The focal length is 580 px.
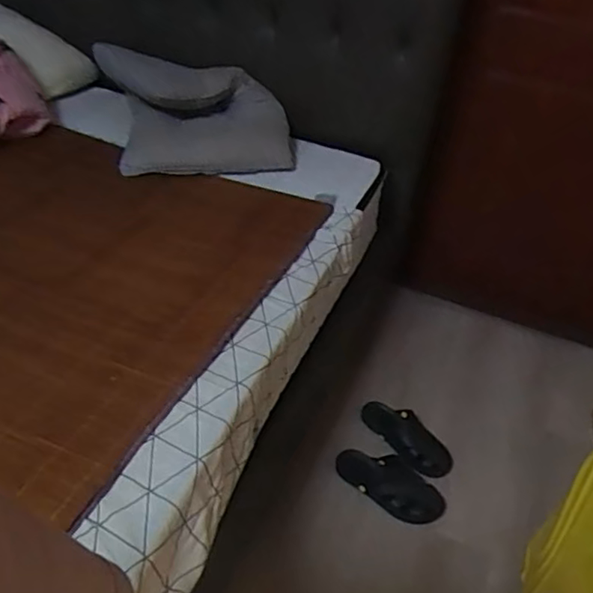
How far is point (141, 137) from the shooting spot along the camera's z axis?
1356mm

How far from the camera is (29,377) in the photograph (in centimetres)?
85.1

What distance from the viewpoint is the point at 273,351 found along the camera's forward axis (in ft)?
3.06

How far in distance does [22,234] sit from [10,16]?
619 mm

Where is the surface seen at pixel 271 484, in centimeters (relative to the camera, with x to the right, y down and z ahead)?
(-4.6, 34.4, 106.0)

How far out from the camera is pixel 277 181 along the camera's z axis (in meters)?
1.30

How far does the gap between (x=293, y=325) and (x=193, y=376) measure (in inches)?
7.81

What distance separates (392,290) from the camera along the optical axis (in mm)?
1854

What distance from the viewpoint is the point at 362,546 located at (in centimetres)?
120.5

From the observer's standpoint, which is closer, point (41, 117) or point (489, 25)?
point (41, 117)

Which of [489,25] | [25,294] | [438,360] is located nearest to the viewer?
[25,294]

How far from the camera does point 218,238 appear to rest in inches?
44.02

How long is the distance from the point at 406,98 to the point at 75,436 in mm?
1317

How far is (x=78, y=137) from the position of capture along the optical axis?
137.0cm

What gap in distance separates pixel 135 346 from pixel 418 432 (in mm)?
785

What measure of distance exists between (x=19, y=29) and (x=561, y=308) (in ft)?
5.46

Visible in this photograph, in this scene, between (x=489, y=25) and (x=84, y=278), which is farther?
(x=489, y=25)

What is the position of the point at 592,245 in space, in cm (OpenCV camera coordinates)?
(89.0, -15.2, 174.6)

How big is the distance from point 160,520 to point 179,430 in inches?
4.91

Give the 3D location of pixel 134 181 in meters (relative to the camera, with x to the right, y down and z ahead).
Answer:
(-0.354, -0.251, 1.267)

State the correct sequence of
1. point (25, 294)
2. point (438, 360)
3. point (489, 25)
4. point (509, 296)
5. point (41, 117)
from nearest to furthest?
1. point (25, 294)
2. point (41, 117)
3. point (489, 25)
4. point (438, 360)
5. point (509, 296)

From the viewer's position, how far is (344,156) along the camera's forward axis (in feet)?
4.67

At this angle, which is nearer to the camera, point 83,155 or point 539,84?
point 83,155
